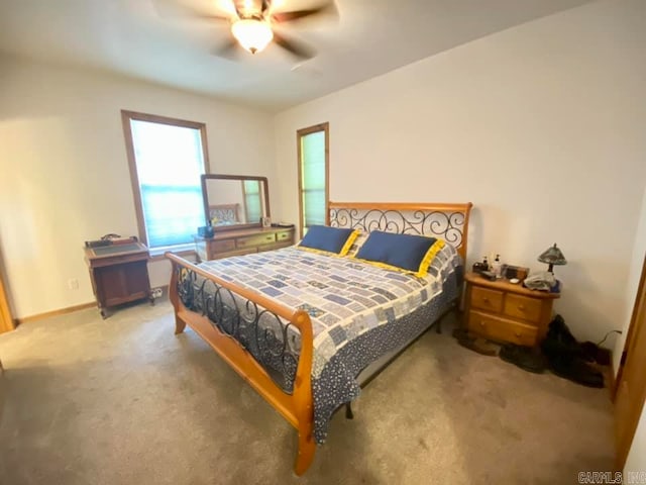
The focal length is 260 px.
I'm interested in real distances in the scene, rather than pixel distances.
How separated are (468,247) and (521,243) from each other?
1.47 ft

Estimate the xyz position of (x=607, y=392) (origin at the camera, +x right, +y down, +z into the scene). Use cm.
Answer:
(197, 104, 183)

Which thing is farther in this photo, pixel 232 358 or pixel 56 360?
pixel 56 360

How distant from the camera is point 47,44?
2420 millimetres

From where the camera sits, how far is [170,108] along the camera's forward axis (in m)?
3.57

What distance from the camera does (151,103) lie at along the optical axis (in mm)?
3436

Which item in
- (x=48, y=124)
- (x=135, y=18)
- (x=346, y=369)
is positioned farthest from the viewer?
(x=48, y=124)

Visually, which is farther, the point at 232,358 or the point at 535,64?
the point at 535,64

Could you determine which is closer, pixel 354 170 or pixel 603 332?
pixel 603 332

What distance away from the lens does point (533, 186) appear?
91.4 inches

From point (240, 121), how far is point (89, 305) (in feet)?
10.9

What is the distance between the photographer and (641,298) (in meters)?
1.63

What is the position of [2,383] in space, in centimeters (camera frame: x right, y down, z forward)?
(-242, 106, 199)

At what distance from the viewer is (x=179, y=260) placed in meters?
2.33

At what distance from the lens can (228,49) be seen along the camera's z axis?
2.22m

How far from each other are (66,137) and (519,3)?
449cm

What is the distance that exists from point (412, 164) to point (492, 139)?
0.80 metres

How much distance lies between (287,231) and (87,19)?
3177mm

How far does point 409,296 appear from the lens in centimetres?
201

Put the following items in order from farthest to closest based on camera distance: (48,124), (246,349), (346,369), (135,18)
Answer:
(48,124) → (135,18) → (246,349) → (346,369)

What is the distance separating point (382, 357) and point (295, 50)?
2.60 meters

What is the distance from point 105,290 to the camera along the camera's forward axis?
3.04 m

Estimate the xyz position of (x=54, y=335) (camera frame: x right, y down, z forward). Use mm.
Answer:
(-2723, 945, 2672)
